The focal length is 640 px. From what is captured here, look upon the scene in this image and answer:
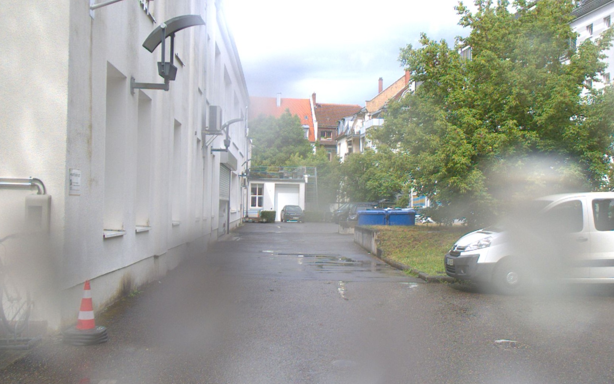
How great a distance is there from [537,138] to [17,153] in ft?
50.3

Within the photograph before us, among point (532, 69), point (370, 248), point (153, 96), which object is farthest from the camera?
point (370, 248)

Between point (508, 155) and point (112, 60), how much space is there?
14.4 m

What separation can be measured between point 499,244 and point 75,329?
7837 millimetres

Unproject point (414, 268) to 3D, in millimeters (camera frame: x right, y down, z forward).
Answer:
(2599, 1768, 15493)

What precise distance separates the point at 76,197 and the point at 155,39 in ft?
12.5

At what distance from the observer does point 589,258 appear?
11866 mm

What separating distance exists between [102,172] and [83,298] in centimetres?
215

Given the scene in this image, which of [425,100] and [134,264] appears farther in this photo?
[425,100]

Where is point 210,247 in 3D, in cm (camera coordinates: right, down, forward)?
(-337, 185, 2259)

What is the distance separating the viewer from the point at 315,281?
12.8 meters

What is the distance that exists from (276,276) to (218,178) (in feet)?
44.4

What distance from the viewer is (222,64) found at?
89.5 feet

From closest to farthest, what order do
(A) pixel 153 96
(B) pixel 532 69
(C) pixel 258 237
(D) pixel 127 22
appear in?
(D) pixel 127 22 < (A) pixel 153 96 < (B) pixel 532 69 < (C) pixel 258 237

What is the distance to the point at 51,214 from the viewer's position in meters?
6.95

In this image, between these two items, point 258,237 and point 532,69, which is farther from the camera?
point 258,237

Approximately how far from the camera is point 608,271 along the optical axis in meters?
11.9

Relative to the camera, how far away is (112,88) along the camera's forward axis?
9.88 metres

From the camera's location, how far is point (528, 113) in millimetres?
21496

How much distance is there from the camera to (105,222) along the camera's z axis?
9.80 metres

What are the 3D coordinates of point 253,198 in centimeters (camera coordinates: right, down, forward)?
(-526, 60, 6373)

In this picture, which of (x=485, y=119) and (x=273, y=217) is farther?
(x=273, y=217)

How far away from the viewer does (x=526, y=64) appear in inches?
766
